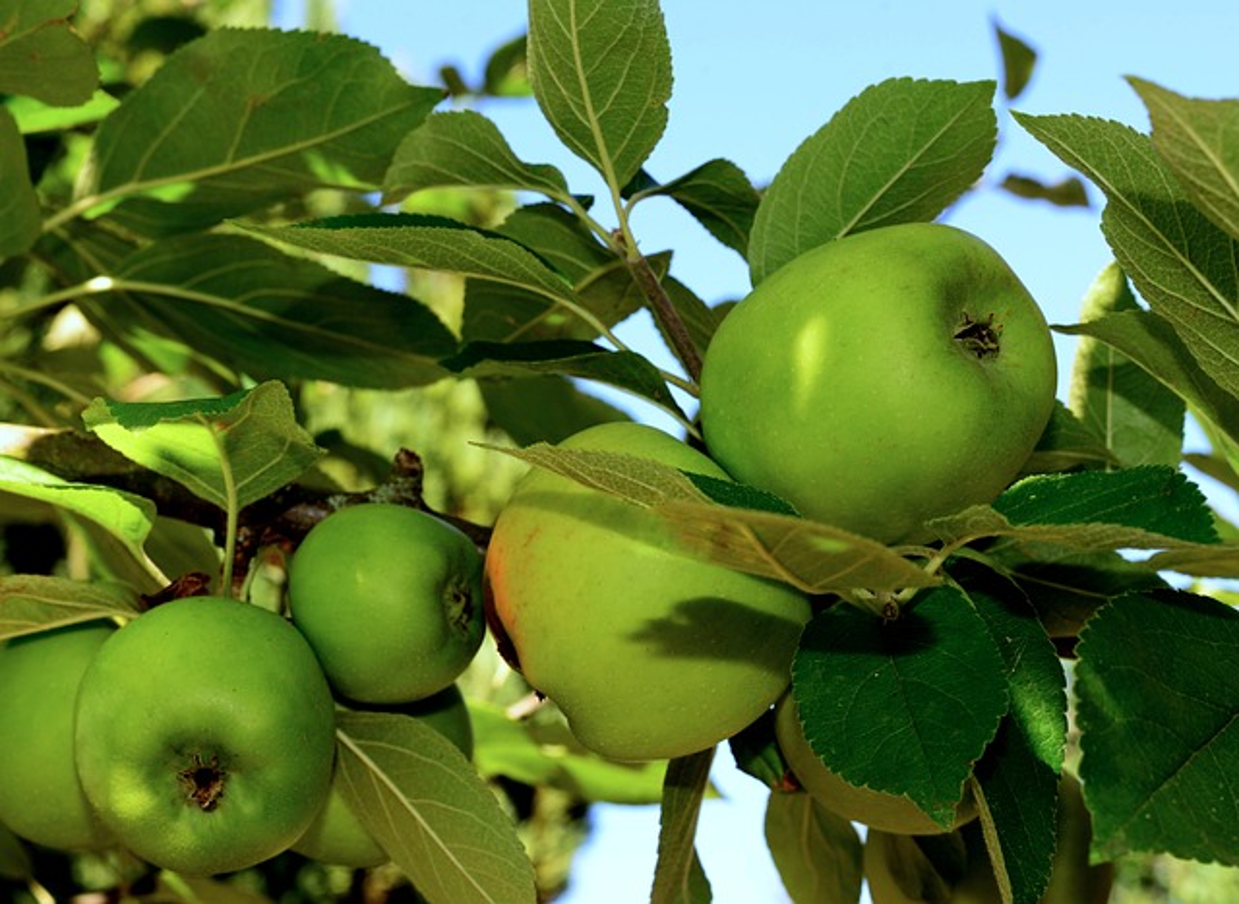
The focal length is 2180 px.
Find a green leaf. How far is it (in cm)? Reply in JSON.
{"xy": [734, 525], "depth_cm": 35.7}
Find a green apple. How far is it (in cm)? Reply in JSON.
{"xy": [879, 382], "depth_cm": 40.1}
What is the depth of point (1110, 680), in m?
0.371
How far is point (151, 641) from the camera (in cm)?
44.0
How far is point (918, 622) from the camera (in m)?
0.401
